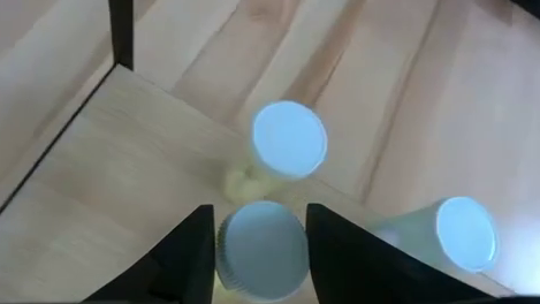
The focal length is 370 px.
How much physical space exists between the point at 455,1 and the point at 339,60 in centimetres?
14.9

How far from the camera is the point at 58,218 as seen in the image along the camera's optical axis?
14.5cm

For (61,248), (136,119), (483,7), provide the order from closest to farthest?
(61,248)
(136,119)
(483,7)

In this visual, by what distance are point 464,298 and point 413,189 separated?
21.7cm

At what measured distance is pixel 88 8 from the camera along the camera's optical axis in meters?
0.229

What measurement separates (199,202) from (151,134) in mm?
39

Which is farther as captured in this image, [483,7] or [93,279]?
[483,7]

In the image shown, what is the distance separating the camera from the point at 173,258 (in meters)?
0.070

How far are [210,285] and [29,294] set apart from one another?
0.304 feet

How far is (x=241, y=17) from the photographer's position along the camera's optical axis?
0.267 metres

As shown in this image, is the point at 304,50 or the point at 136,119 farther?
the point at 304,50

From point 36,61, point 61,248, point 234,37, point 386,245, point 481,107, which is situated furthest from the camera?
point 481,107

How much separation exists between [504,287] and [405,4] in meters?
0.230

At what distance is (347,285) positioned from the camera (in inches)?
3.15

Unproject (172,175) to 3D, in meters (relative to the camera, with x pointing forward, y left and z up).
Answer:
(0.167, 0.045, -0.011)

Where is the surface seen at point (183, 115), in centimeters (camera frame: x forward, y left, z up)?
(17.8, 4.2, 1.8)

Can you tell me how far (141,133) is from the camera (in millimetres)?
168

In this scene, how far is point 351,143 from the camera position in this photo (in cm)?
26.2

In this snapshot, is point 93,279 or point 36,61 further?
point 36,61

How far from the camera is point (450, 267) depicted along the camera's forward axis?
0.143 meters

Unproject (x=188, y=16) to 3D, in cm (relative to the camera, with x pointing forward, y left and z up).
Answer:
(25.2, 5.6, 9.2)

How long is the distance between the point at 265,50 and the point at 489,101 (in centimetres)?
19.4

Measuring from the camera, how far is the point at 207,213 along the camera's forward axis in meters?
0.097
